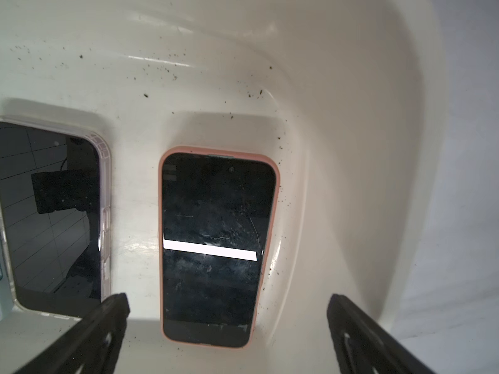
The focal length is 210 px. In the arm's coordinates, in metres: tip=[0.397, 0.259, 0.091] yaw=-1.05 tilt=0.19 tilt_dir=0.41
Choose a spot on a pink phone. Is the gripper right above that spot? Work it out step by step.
Pink phone: pixel (215, 249)
Going straight down, the gripper lands at: (228, 243)
Error right in the image ≈ -0.009 m
Error up in the image ≈ -0.005 m
Image right, in the arm's axes = (cos(yaw), sin(yaw)) = (cos(-1.05), sin(-1.05)) = (0.498, -0.867)
Image up, in the arm's axes = (-sin(yaw), cos(yaw)) = (0.867, 0.498)
Move = error right × image right + error up × image up = -0.009 × (0.498, -0.867) + (-0.005) × (0.867, 0.498) = (-0.009, 0.005) m
Goal = tip + move = (0.397, 0.259) + (-0.009, 0.005) = (0.388, 0.264) m
Length of the move = √((-0.009)² + 0.005²) = 0.010 m
Lined up (within 0.02 m)? 0.010 < 0.02, so yes
